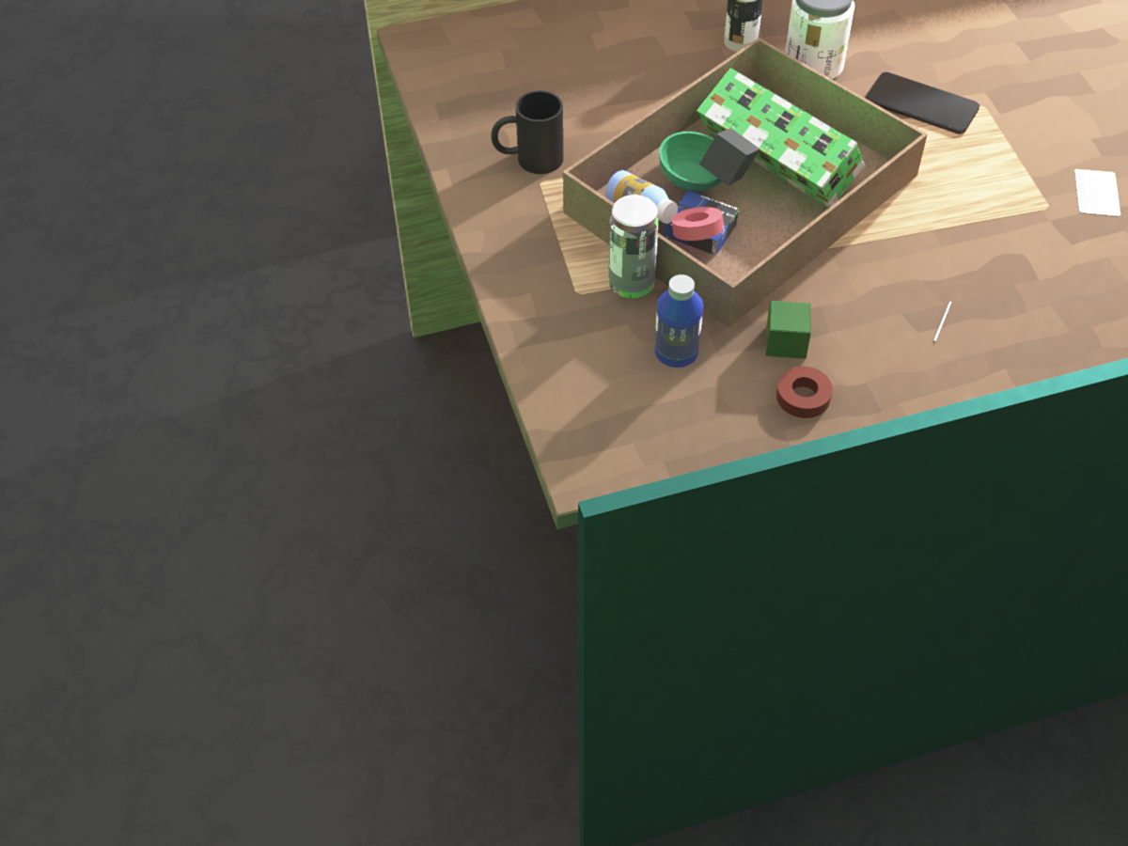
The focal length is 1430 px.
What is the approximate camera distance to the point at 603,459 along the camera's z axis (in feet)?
5.590

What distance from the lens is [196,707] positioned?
7.557 feet

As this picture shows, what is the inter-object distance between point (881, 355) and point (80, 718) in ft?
4.566

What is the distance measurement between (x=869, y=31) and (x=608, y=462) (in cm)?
91.8

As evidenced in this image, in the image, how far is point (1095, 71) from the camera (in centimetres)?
213.4

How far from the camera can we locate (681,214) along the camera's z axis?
6.171ft

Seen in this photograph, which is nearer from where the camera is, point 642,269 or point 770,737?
point 642,269

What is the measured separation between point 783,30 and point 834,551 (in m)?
0.943

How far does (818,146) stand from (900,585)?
595 millimetres

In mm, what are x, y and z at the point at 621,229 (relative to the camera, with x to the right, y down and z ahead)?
(71, -239, 1767)

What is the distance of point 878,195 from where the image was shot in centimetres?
193.8

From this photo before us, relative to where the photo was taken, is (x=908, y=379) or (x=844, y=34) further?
(x=844, y=34)

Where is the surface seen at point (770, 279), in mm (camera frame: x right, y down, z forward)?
(265, -184, 1837)

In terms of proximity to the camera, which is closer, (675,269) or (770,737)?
(675,269)

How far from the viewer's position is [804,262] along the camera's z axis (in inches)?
74.20

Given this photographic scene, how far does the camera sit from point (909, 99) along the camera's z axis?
6.847 feet

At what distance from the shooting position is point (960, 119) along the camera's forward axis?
6.751 feet
